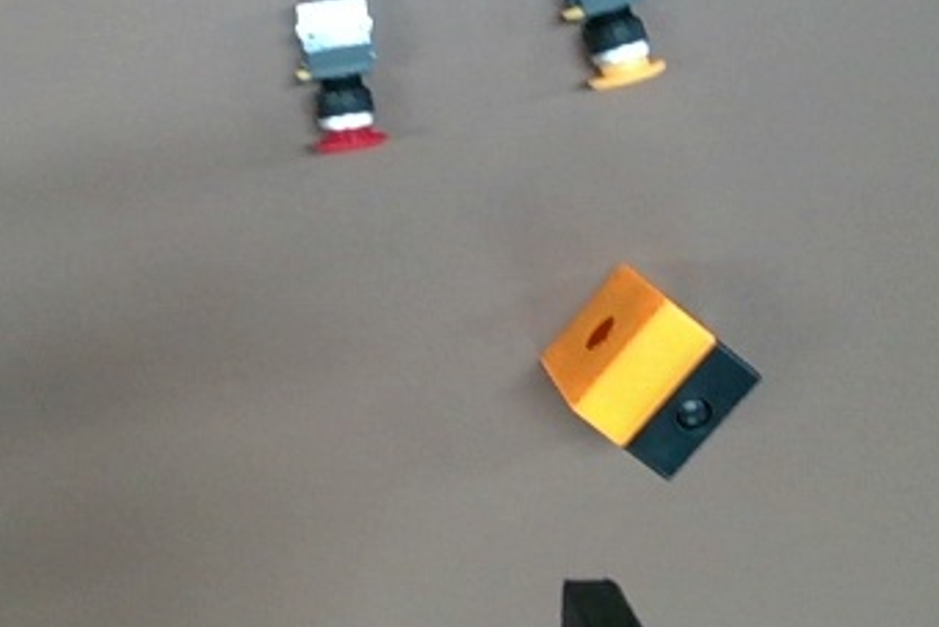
### If a flashlight at the red-capped button at [341, 73] were aimed straight at the orange cube at [644, 368], which way across the photo would its beam point, left or right?
A) right
B) left
A

### If you crop this photo a little at a time from the bottom edge, which of the orange cube at [644, 368] or the red-capped button at [341, 73] gets cut off first?
A) the red-capped button
B) the orange cube
B

### Treated as a south-up map, would the orange cube at [644, 368] lie to the north of the red-capped button at [341, 73]?
A) yes
B) no
A

### If this photo were flipped vertically, which side of the orange cube at [644, 368] would the red-capped button at [341, 73] appear on, left or right?
A) right
B) left
B

